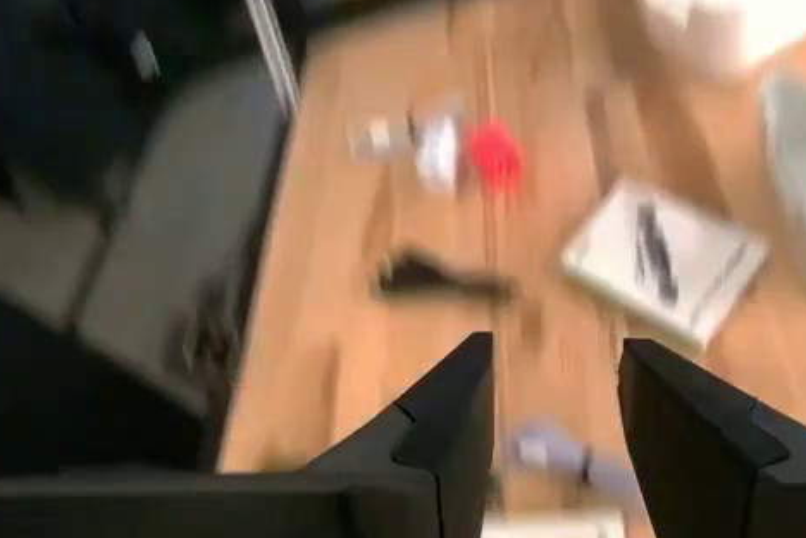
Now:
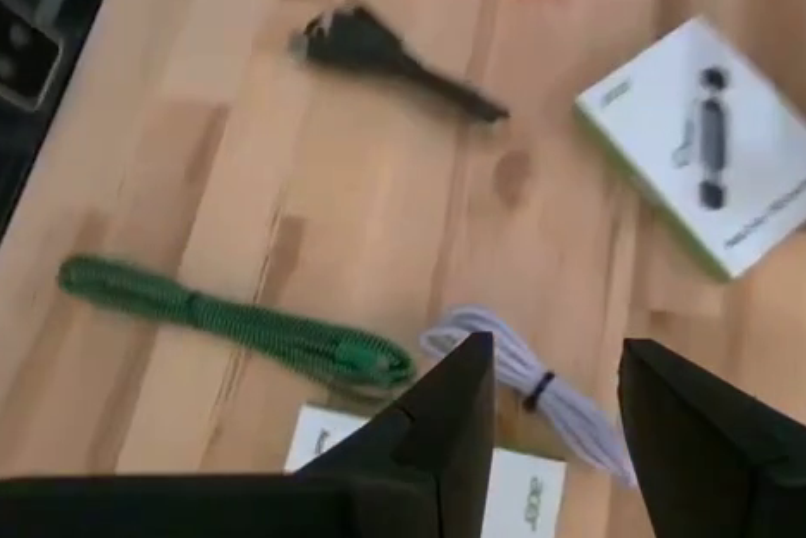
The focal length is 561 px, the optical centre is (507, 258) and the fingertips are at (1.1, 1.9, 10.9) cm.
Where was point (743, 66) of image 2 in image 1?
[664, 196]
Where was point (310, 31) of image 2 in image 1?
[380, 271]
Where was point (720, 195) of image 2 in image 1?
[675, 292]
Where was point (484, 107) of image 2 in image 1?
[503, 291]
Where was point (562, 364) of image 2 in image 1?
[598, 438]
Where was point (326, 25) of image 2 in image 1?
[387, 263]
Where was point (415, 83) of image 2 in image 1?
[454, 285]
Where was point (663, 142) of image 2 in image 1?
[625, 270]
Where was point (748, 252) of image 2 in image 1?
[707, 324]
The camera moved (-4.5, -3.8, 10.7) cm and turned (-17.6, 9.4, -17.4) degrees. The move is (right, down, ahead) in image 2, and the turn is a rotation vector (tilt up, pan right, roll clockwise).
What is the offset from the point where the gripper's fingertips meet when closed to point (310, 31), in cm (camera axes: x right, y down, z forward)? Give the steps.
In image 1: (380, 271)
Lens distortion: small, but the point shifts too little to triangulate reliably
Depth by eye ~ 29.4 cm
Right of the camera = (x - centre x) * depth / focal length = (310 - 507) * 29.4 / 561 = -10.3 cm
Down from the camera = (y - centre y) * depth / focal length = (31 - 258) * 29.4 / 561 = -11.9 cm
From the fingertips = (right, down, depth) - fingertips = (-10.3, -11.9, 29.4) - (1.1, 1.9, 10.9) = (-11.4, -13.8, 18.5) cm
Between the fingers? no
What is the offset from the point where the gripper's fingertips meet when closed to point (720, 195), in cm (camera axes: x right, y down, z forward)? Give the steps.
In image 1: (675, 292)
Lens distortion: small
With the camera's turn undone = (675, 292) rotated by (17.6, -9.4, 17.4) degrees = (590, 156)
Shift in x = 590 - 720 = -130 px
Pixels from centre = 590 - 507 = 83 px
Depth = (focal length * move right - pixels from centre * move ahead) / shift = (561 * (-4.5) - 83 * 10.7) / (-130) = (-2524.5 - 888.1) / (-130) = -3412.6 / (-130) = 26.3 cm
Right of the camera = (x - centre x) * depth / focal length = (720 - 507) * 26.3 / 561 = 10.0 cm
Down from the camera = (y - centre y) * depth / focal length = (195 - 258) * 26.3 / 561 = -3.0 cm
From the fingertips = (right, down, depth) - fingertips = (10.0, -3.0, 26.3) - (1.1, 1.9, 10.9) = (8.9, -4.9, 15.4) cm
Between the fingers? no
